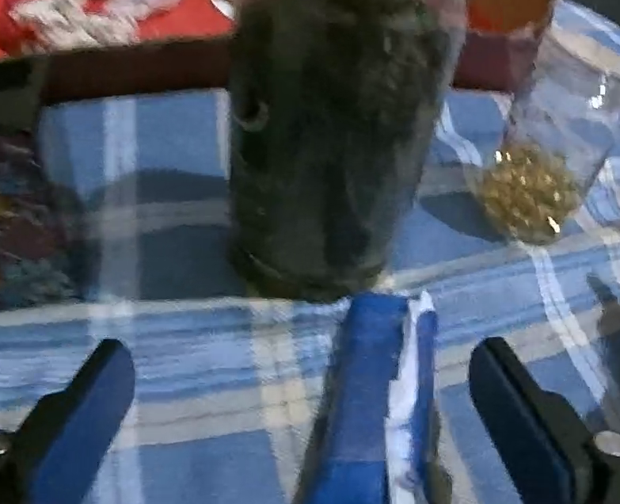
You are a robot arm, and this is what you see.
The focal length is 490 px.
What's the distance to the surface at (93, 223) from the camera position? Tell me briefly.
From the viewpoint of this photo, the surface at (93, 223) is 6.4 inches away.
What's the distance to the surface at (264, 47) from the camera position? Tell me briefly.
From the viewpoint of this photo, the surface at (264, 47) is 3.9 inches away.
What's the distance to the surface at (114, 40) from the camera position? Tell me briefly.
From the viewpoint of this photo, the surface at (114, 40) is 8.2 inches away.
